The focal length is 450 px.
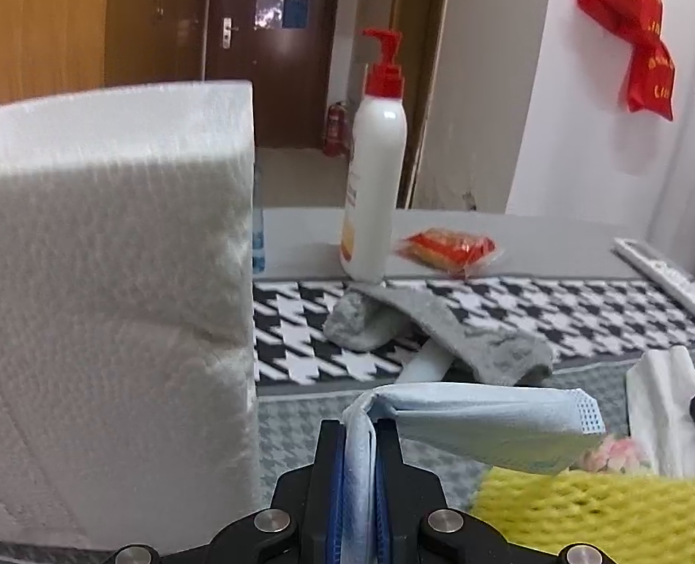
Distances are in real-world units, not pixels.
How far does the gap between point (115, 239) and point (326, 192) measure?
282.0cm

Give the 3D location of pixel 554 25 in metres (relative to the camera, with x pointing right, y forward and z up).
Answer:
(0.627, 1.119, 0.806)

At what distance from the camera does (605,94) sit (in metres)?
1.257

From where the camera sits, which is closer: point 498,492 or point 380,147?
point 498,492

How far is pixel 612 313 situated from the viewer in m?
0.373

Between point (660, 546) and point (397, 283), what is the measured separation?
0.947ft

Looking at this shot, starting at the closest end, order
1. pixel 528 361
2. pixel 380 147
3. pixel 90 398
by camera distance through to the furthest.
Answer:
1. pixel 90 398
2. pixel 528 361
3. pixel 380 147

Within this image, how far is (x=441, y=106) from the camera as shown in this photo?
1.885 metres

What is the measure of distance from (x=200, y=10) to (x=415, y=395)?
359.7 centimetres

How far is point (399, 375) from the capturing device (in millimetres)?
275

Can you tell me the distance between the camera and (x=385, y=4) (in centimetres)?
254.4

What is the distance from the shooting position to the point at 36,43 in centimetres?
95.1

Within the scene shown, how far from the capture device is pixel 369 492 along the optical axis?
95mm

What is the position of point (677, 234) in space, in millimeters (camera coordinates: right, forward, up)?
(1498, 1646, 246)

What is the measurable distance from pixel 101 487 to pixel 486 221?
0.500m

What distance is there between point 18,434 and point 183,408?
0.058 metres

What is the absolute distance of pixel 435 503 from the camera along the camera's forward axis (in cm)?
8.3

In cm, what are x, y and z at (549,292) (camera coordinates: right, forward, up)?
(18.9, 39.3, -0.8)

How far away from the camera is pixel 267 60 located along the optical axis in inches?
132.15

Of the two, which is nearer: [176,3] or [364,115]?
[364,115]

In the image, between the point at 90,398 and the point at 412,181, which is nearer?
the point at 90,398

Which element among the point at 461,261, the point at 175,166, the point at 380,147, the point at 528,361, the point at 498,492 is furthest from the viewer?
the point at 461,261

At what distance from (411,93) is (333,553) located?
2.875m
